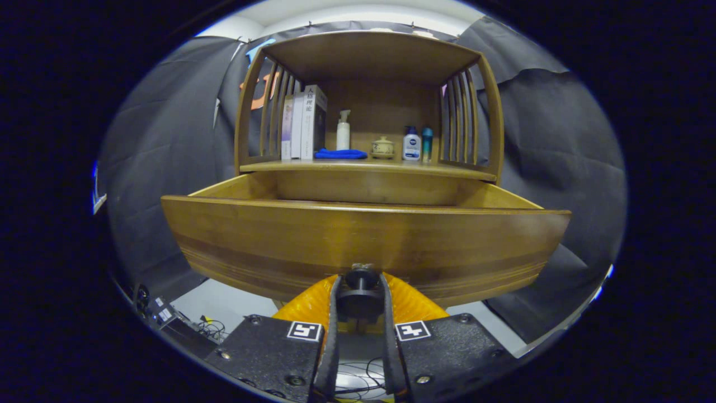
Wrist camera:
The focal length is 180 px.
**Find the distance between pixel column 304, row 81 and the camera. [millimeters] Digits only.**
518

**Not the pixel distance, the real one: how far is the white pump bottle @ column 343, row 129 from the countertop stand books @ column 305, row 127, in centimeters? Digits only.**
14.8

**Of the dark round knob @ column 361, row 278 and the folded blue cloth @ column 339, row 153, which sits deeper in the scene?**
folded blue cloth

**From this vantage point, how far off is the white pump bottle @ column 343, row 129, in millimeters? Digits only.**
559

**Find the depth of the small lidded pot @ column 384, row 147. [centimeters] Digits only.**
54.9

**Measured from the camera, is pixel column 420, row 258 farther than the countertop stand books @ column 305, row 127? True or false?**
False

